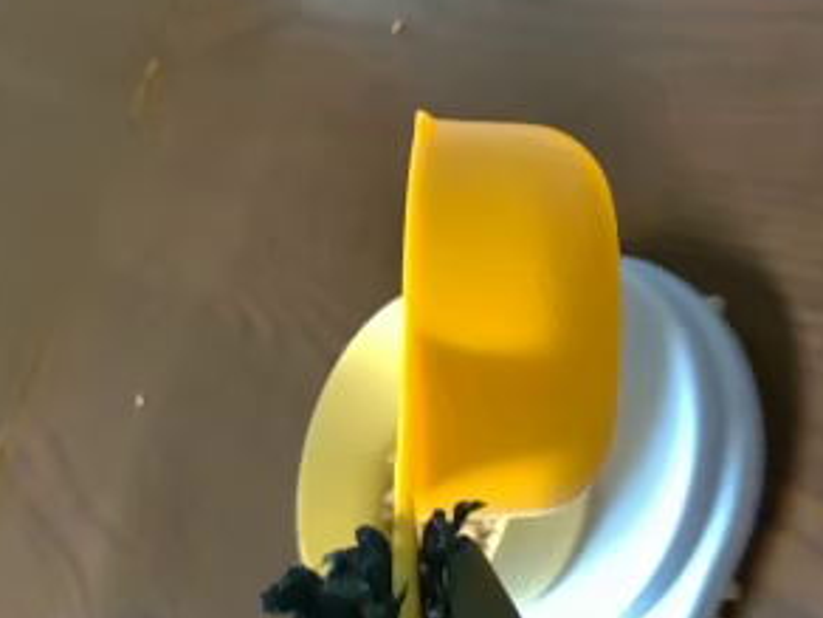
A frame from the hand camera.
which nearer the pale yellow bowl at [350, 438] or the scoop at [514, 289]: The scoop
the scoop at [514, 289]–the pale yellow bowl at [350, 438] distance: 241 millimetres
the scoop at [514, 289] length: 60 millimetres
